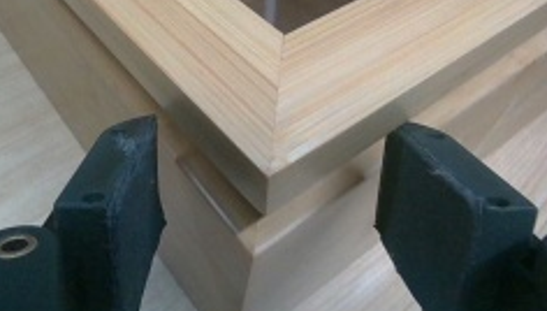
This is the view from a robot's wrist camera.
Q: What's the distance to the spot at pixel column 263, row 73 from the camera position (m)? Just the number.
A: 0.086
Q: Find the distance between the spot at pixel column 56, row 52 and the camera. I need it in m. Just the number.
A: 0.155
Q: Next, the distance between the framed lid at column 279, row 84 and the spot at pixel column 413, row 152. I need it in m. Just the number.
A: 0.025
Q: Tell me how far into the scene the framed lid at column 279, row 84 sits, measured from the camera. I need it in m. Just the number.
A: 0.085
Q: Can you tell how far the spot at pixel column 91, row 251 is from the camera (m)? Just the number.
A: 0.072
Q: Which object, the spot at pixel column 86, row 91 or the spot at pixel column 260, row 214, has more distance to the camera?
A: spot at pixel column 86, row 91
